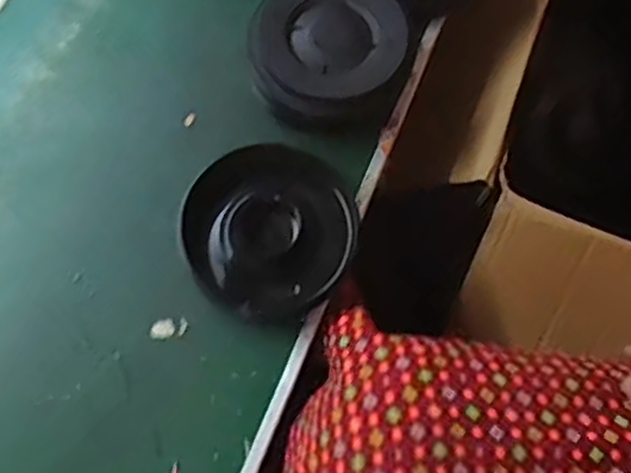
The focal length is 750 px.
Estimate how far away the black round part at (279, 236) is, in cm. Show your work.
Opposite edges: (267, 144), (267, 327)
True size ≈ 12.9 cm
Size in pixels = 327 - 144 = 183 px
Distance = focal length × true size / size in pixels = 750 × 12.9 / 183 = 52.9 cm
